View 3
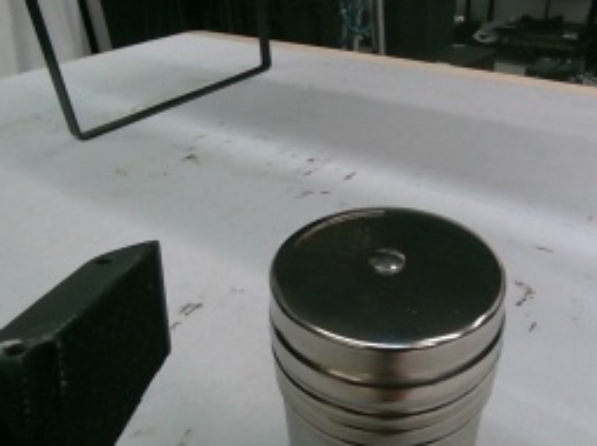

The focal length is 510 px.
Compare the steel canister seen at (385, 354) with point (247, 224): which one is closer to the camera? steel canister seen at (385, 354)
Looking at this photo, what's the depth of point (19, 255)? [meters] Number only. 0.244
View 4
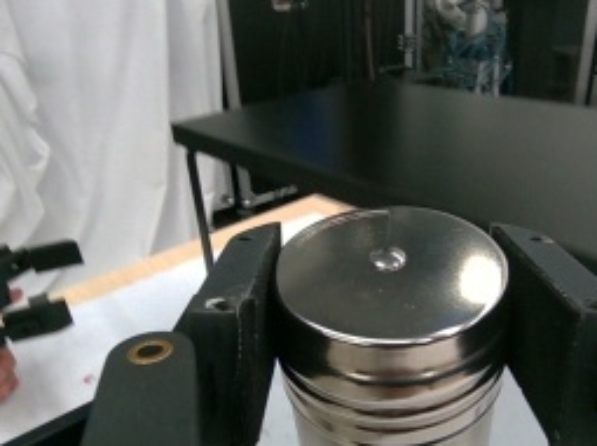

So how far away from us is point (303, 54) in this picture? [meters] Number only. 2.087
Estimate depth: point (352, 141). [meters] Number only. 0.295
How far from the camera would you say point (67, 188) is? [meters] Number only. 1.724
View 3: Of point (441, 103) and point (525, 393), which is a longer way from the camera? point (441, 103)
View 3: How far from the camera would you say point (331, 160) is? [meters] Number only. 0.308
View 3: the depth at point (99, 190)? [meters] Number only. 0.294
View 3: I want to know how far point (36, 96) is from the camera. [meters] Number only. 0.454
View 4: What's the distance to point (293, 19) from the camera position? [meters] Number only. 2.030
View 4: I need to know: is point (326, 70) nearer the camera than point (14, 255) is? No.
